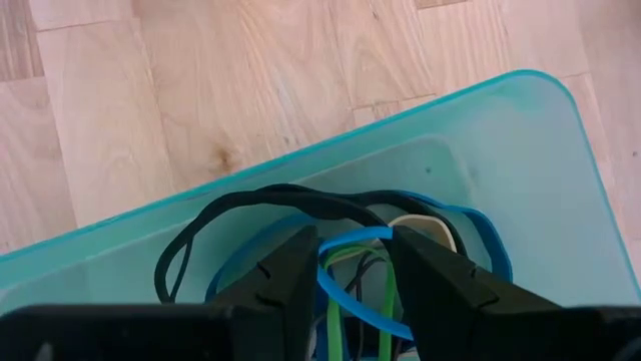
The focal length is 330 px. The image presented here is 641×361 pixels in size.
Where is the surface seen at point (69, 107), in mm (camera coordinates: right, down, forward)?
(-120, -35, 152)

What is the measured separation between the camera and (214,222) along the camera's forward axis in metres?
0.156

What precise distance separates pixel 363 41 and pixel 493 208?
0.113m

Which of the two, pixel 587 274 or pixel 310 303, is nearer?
pixel 310 303

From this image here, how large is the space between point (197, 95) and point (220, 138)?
2.4cm

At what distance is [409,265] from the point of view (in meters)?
0.089

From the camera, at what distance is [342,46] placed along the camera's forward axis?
0.169 m

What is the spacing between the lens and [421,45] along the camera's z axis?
17.4 cm

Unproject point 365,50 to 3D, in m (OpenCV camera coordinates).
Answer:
(0.021, -0.069, 0.170)

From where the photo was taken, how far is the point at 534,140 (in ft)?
0.589

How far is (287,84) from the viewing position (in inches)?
6.48

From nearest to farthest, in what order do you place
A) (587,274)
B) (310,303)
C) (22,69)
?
(310,303)
(22,69)
(587,274)

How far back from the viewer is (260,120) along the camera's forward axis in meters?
0.162

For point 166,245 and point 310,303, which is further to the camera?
point 166,245

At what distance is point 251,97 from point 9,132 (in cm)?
11.1

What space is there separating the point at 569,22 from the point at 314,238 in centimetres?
20.0

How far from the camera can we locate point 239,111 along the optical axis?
6.35 inches
